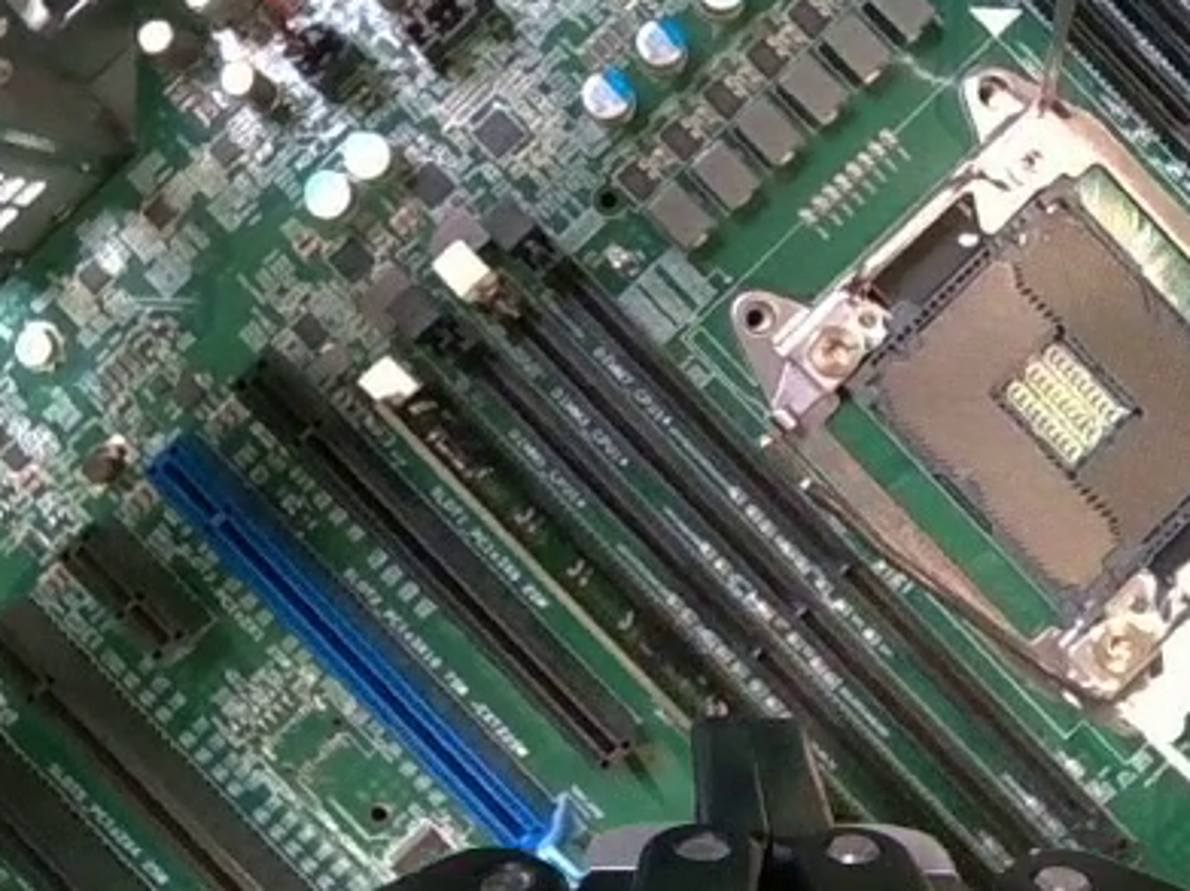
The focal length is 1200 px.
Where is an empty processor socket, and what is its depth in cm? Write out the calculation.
Pixel: (1075, 396)
Edges: (912, 240), (1185, 530)
Apparent span = sqrt((1185 - 912)^2 + (530 - 240)^2) = 398 px
Actual span: about 6.9 cm
Distance = focal length * actual span / apparent span = 1200 * 6.9 / 398 = 20.8 cm
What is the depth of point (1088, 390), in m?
0.208
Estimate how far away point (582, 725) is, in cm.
19.9
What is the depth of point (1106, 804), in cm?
20.7
